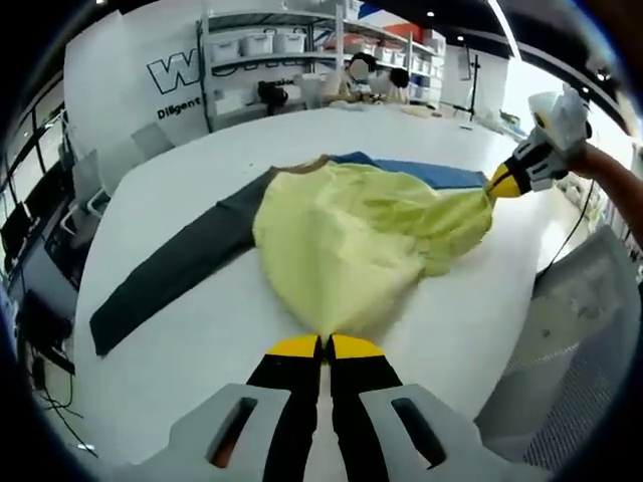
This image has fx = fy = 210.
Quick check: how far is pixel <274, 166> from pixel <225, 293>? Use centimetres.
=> Looks like 31.1 cm.
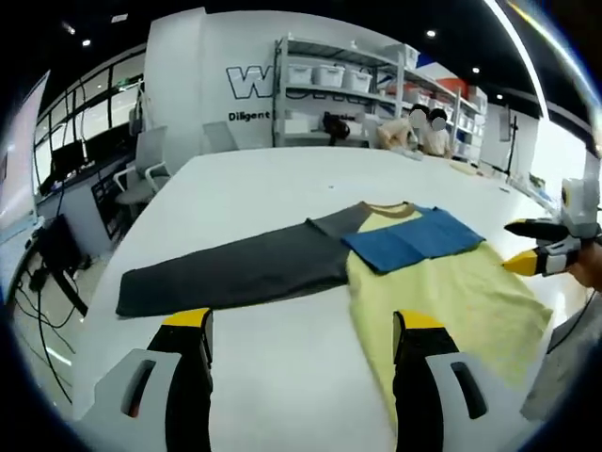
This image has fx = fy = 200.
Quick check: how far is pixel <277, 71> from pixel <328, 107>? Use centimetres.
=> Looks like 88.9 cm.
